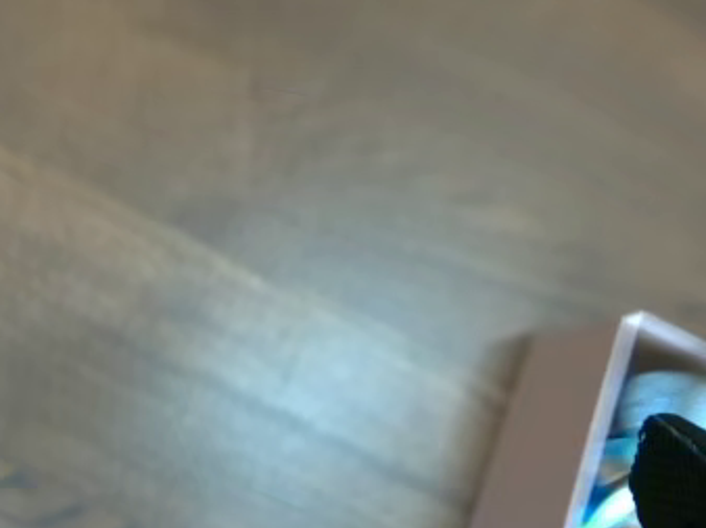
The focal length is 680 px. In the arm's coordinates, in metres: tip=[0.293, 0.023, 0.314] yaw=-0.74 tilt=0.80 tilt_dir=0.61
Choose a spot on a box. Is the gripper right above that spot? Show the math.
Box: at (581, 362)
Where the gripper would land: (179, 422)
Error right in the picture ~ 0.217 m
Error up in the picture ~ 0.035 m
Picture right, in the arm's axes = (cos(yaw), sin(yaw)) = (cos(-0.74), sin(-0.74)) = (0.738, -0.674)
Picture up, in the arm's axes = (-sin(yaw), cos(yaw)) = (0.674, 0.738)
Move = error right * picture right + error up * picture up = 0.217 * (0.738, -0.674) + 0.035 * (0.674, 0.738) = (0.184, -0.120) m
New position = tip + move = (0.293, 0.023) + (0.184, -0.120) = (0.477, -0.097) m
Length of the move = sqrt(0.184**2 + (-0.120)**2) = 0.220 m
Lined up (within 0.02 m)? 0.220 >= 0.02, so no
